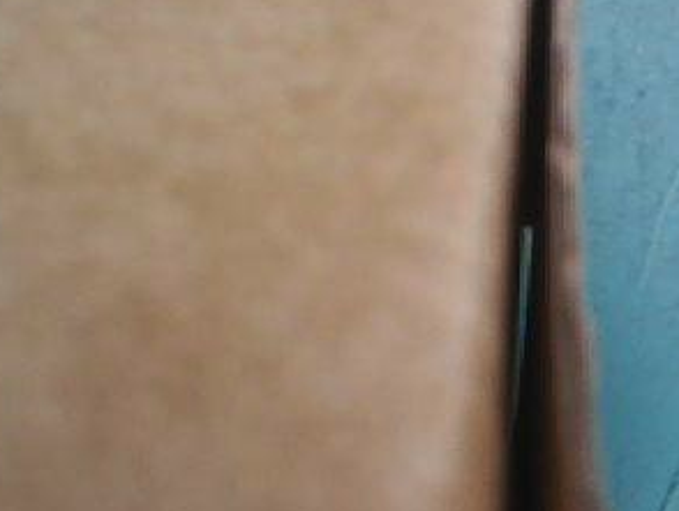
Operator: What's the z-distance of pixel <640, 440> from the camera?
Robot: 9.3 in
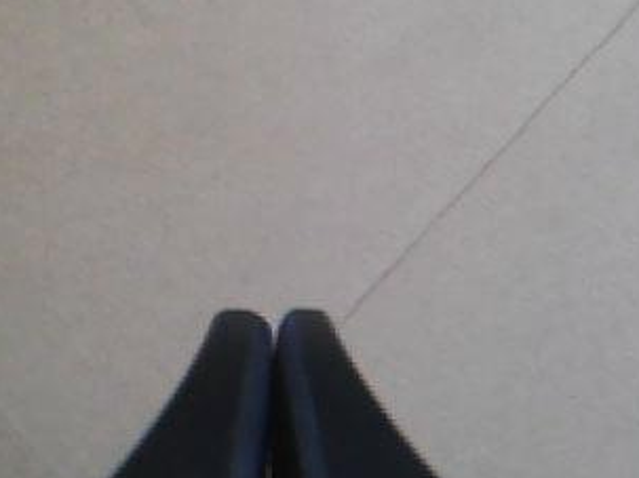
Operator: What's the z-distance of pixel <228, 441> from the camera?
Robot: 3.6 in
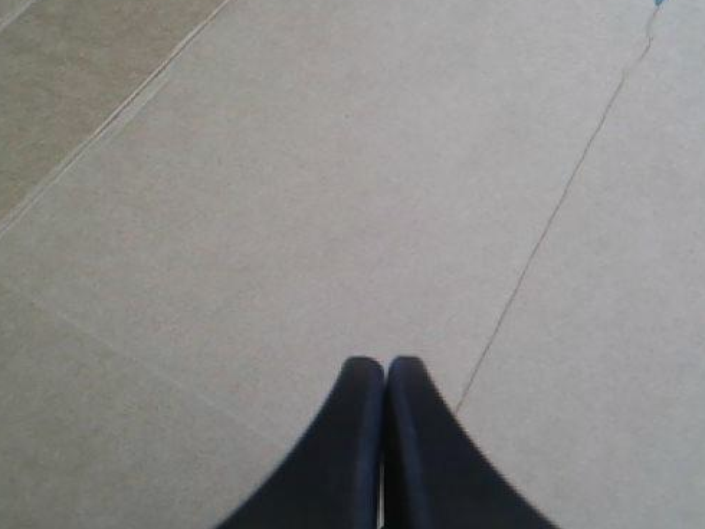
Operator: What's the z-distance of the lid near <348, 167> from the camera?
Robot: 11.8 in
